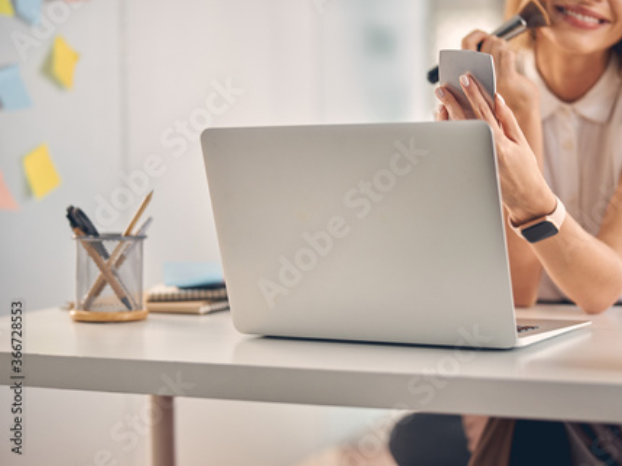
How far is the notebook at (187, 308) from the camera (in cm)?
231.1
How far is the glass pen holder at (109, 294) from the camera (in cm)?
221.7
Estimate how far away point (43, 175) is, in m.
2.851
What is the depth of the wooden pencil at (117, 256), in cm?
221.7
